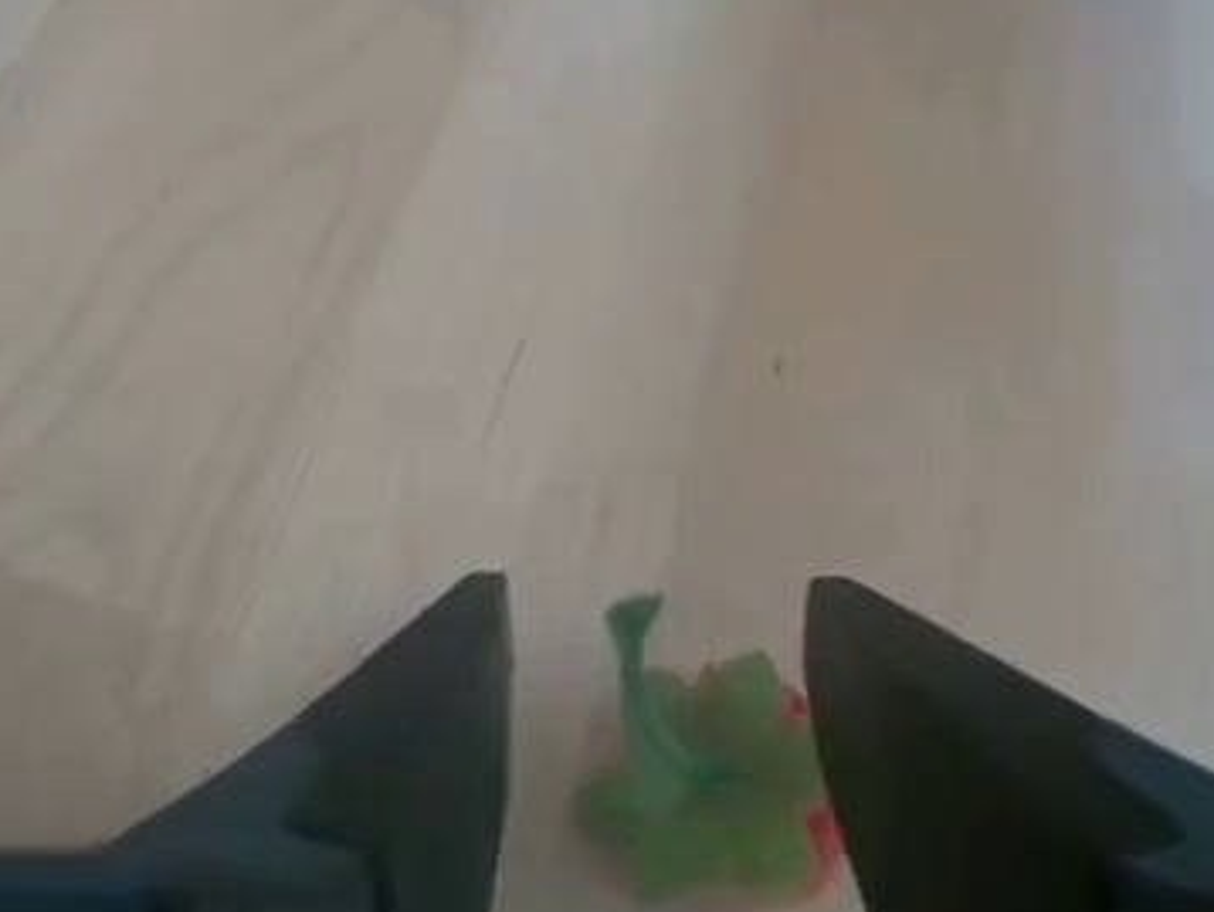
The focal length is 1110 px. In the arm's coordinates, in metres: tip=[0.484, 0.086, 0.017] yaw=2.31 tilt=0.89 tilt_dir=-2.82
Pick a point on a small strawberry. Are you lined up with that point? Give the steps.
Small strawberry: pixel (703, 784)
Going straight down, the gripper lands at: (589, 668)
Error right in the picture ≈ 0.013 m
Error up in the picture ≈ -0.011 m
Picture right, in the arm's axes = (cos(yaw), sin(yaw)) = (cos(2.31), sin(2.31)) = (-0.674, 0.739)
Picture up, in the arm's axes = (-sin(yaw), cos(yaw)) = (-0.739, -0.674)
Move = error right × picture right + error up × picture up = 0.013 × (-0.674, 0.739) + (-0.011) × (-0.739, -0.674) = (-0.001, 0.017) m
Target = tip + move = (0.484, 0.086) + (-0.001, 0.017) = (0.483, 0.103) m
Length of the move = √((-0.001)² + 0.017²) = 0.017 m
Lined up (within 0.02 m)? 0.017 < 0.02, so yes
